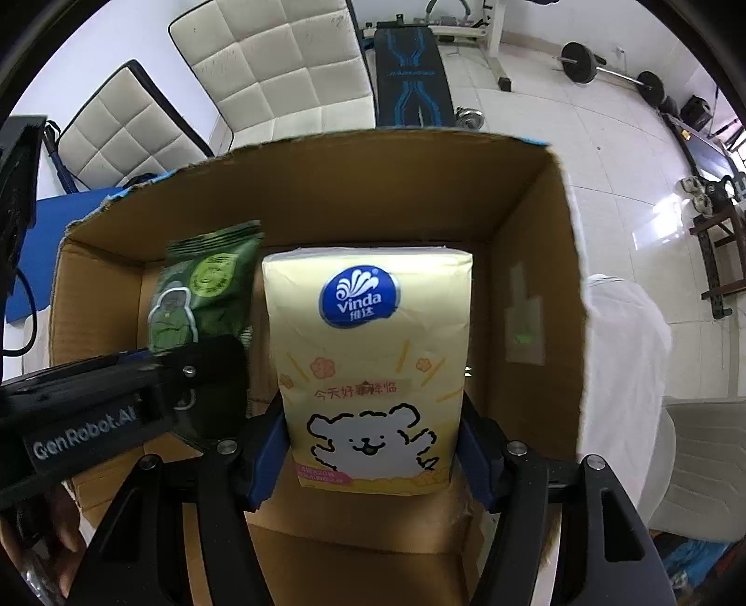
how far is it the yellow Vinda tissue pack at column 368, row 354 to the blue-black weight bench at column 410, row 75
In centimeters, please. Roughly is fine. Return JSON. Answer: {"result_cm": 118}
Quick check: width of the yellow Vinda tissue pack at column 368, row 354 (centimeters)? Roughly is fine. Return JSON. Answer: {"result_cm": 6}
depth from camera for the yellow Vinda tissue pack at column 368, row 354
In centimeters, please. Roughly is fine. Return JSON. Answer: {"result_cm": 8}
